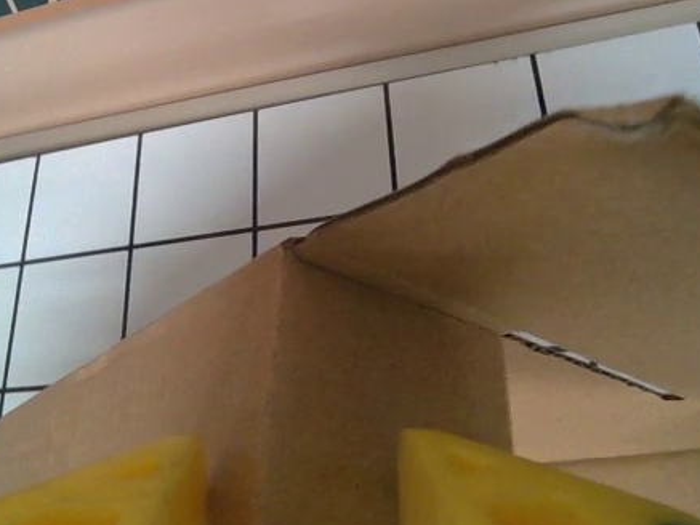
Q1. What's the z-distance of the surface at column 164, row 53 from the camera (metres)?
A1. 0.461 m

Q2. Depth-wise, the surface at column 112, row 85 or the surface at column 327, row 460: which comes first?
A2. the surface at column 327, row 460

Q3. How far back from the lens is the surface at column 534, row 48 (metres)?
A3. 0.433 m

Q4. Camera distance of the surface at column 309, row 42 (metres)?
A4. 0.457 m

Q5. Estimate depth: the surface at column 340, row 159. Report lengths in metres.
A5. 0.442 m

Q6. From this vantage point, how far off is the surface at column 362, row 397 (metres)?
A6. 0.106 m

Q7. Please compute the straight-line distance between the surface at column 340, row 159 and the surface at column 327, row 460. Report lengths in metres.
A7. 0.359 m

